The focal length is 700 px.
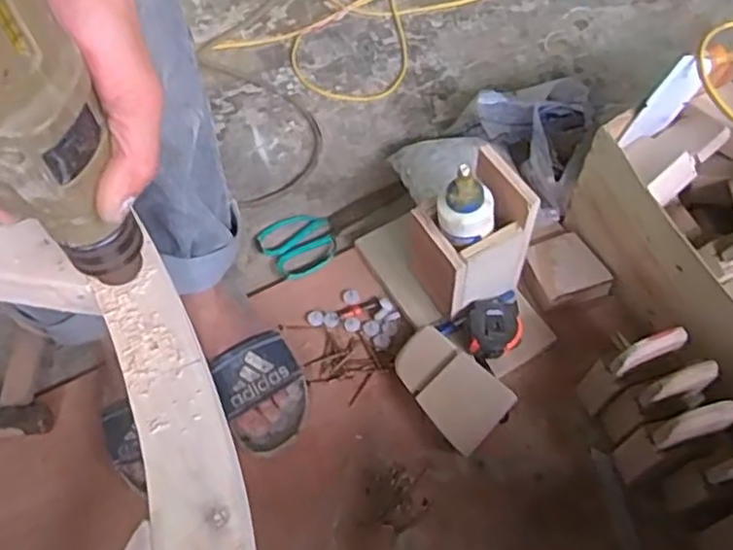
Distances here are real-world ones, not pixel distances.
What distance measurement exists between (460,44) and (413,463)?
2.385ft

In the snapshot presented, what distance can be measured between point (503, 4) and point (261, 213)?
0.59 meters

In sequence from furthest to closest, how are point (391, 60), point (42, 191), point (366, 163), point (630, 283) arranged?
point (391, 60) → point (366, 163) → point (630, 283) → point (42, 191)

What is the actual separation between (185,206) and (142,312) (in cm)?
21.7

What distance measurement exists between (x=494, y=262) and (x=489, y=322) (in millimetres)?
73

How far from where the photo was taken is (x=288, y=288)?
3.057ft

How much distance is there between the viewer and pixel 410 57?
1182mm

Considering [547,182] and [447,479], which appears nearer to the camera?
[447,479]

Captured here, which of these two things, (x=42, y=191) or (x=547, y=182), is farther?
(x=547, y=182)

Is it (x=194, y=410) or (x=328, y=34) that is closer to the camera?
(x=194, y=410)

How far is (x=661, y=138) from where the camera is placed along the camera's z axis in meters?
0.83

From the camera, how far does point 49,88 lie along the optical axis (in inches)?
10.73

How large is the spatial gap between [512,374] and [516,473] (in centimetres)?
12.2

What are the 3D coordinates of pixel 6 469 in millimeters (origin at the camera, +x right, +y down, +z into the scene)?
(-420, 227, 815)

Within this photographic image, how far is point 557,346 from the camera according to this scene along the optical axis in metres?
0.88

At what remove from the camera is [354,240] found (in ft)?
3.19

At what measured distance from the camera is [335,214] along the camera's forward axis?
101.6 centimetres

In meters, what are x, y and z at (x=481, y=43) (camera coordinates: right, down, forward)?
(0.196, -0.394, 1.189)

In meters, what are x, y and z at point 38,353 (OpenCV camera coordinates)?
(-0.426, 0.102, 0.907)

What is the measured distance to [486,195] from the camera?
2.486ft

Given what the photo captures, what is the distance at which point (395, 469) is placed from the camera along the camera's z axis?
0.80 meters

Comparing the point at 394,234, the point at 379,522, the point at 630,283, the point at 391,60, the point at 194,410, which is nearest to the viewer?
the point at 194,410
